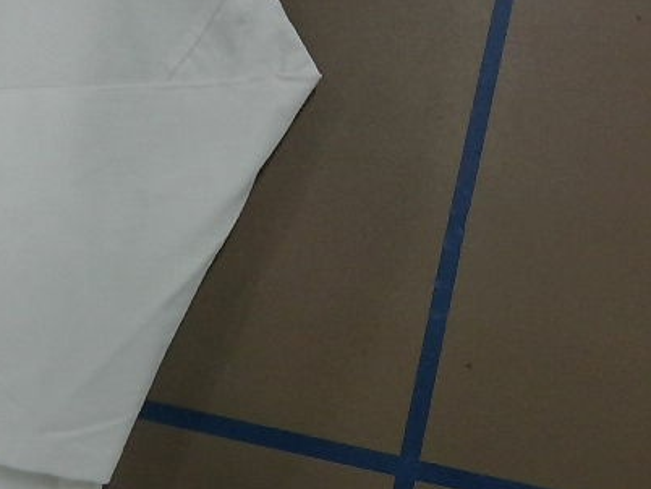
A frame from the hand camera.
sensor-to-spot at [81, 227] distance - 0.39 m.
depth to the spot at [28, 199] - 0.39 m.
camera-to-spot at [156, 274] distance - 0.39 m.
